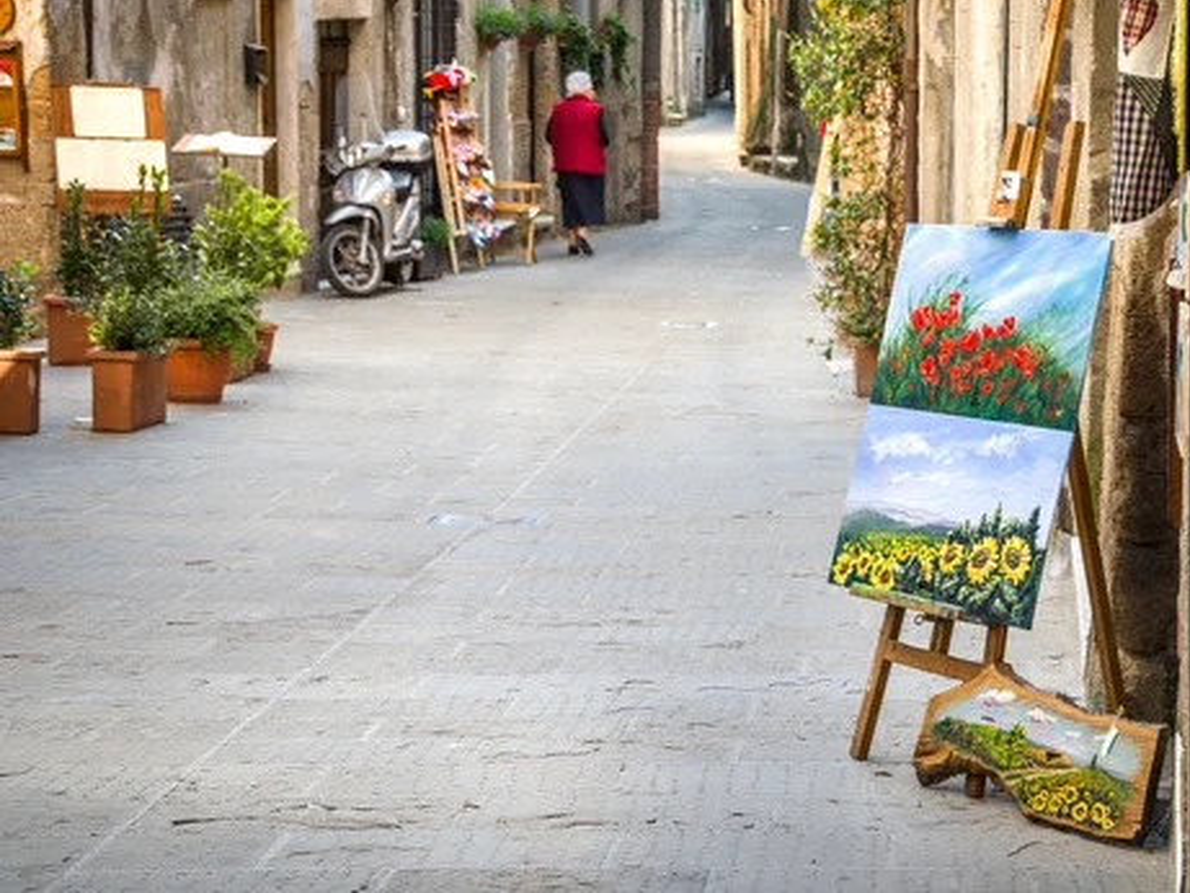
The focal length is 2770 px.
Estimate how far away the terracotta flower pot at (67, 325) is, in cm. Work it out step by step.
Edges: (63, 296), (69, 366)
True size ≈ 38.0 cm
Size in the image = √((69 - 63)² + (366 - 296)²) = 70 px
Depth = focal length · true size / size in the image = 2770 · 38.0 / 70 = 1503.7 cm
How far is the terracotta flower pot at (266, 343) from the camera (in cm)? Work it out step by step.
Edges: (268, 321), (260, 373)
True size ≈ 28.8 cm
Size in the image = √((268 - 260)² + (373 - 321)²) = 53 px
Depth = focal length · true size / size in the image = 2770 · 28.8 / 53 = 1505.2 cm
